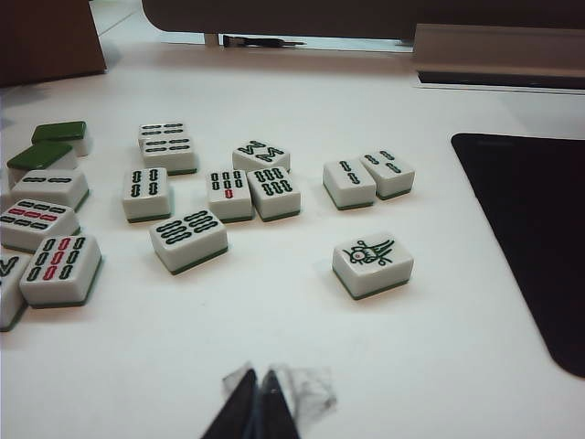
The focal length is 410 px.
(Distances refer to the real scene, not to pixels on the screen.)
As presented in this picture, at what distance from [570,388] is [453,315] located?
0.07 meters

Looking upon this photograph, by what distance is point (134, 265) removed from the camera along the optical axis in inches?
11.28

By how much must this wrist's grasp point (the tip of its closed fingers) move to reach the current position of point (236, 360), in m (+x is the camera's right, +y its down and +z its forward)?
(-0.026, 0.040, 0.136)

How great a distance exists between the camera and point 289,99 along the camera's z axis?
52.5 centimetres

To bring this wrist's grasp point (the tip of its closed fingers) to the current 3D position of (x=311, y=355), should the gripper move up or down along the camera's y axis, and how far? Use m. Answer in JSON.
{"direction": "down", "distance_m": 0.038}

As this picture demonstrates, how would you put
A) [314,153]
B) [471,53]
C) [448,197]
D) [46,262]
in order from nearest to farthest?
1. [46,262]
2. [448,197]
3. [314,153]
4. [471,53]

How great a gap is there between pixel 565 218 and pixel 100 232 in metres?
0.36

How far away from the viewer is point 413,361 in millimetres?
233

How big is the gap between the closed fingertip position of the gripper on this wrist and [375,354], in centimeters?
15.5

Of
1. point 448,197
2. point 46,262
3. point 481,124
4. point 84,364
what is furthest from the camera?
point 481,124

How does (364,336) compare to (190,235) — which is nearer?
(364,336)

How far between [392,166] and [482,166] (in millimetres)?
103

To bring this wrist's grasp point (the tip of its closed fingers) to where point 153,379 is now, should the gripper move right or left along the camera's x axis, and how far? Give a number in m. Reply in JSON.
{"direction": "left", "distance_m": 0.069}

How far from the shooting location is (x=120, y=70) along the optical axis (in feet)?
1.95

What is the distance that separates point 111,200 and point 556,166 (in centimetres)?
40.8

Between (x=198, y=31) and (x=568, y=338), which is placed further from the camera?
(x=198, y=31)

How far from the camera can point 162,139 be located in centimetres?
38.6

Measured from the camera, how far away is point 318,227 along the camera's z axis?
324 millimetres

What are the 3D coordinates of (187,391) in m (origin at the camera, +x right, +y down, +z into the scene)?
(-0.058, 0.089, 0.216)

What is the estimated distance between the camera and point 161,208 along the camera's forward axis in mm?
323

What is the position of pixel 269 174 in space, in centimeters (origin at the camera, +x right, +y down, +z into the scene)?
(-2.6, -3.8, 34.3)

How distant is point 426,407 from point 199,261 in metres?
0.17

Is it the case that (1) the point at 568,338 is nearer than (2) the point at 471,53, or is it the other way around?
(1) the point at 568,338

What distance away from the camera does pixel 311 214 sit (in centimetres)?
33.7

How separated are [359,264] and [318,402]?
8.6 cm

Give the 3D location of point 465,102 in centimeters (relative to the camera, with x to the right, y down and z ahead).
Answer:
(20.8, -14.8, 52.5)

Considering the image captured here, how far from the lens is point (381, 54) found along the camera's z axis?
67.9 cm
